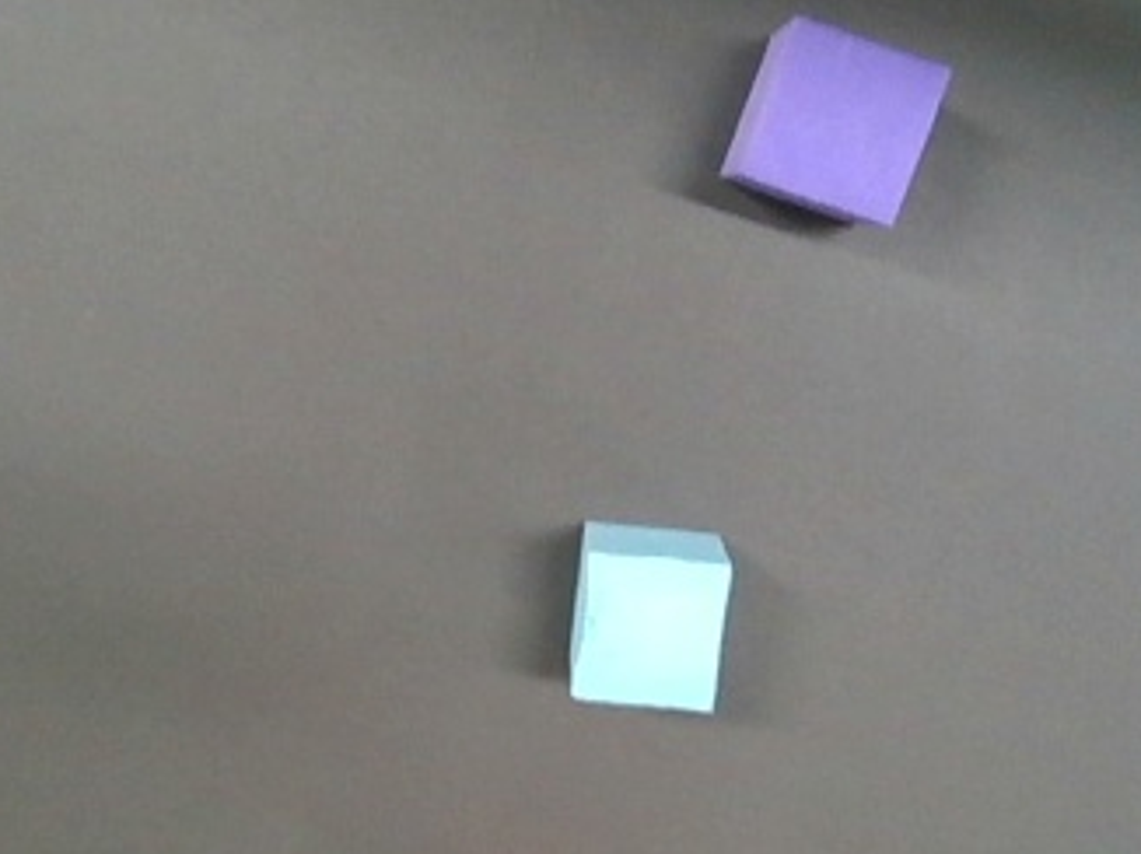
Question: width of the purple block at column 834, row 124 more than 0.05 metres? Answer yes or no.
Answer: yes

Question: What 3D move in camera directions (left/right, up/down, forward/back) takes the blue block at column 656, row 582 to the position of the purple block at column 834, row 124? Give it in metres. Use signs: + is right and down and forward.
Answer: [0.06, -0.17, -0.04]

